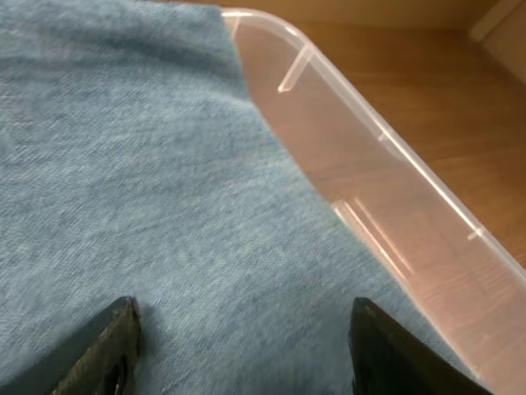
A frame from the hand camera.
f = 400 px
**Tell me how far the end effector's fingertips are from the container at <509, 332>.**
294 millimetres

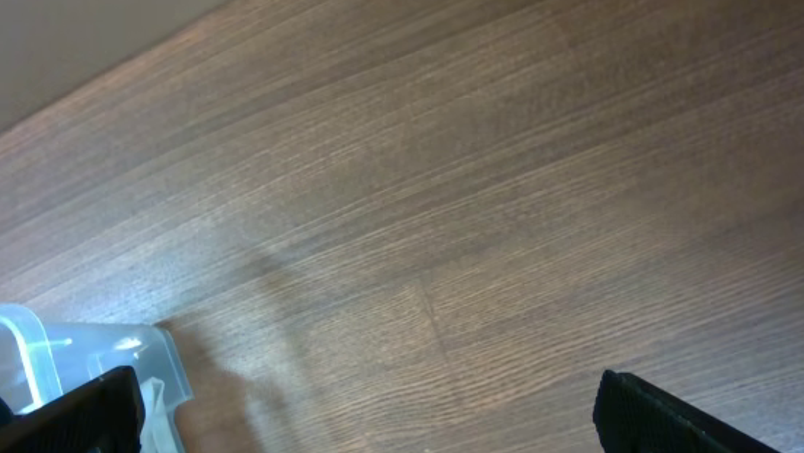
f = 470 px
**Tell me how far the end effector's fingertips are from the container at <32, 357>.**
247 millimetres

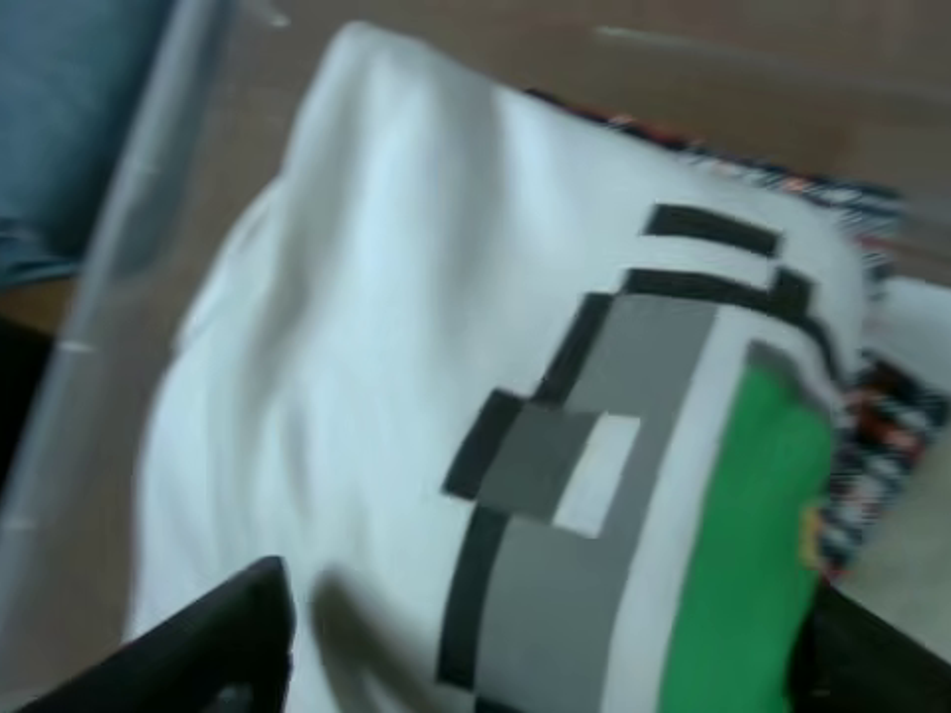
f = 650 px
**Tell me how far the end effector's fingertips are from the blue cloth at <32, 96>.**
354 millimetres

